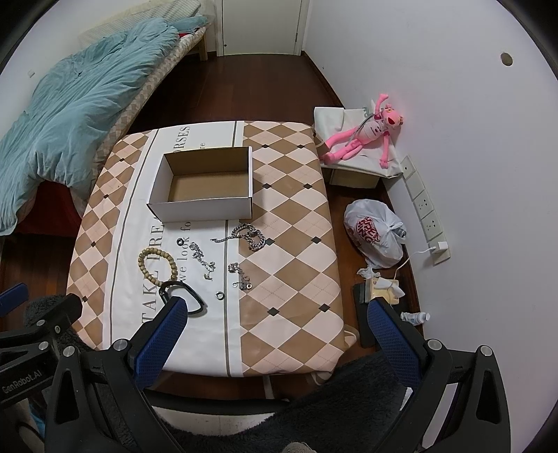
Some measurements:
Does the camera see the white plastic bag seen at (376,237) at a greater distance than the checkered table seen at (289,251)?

yes

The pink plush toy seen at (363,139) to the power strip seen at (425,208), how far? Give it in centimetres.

41 centimetres

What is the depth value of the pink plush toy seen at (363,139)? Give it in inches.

32 inches

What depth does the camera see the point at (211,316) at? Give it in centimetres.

31 centimetres

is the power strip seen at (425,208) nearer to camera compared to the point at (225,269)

no

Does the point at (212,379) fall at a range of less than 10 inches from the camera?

no

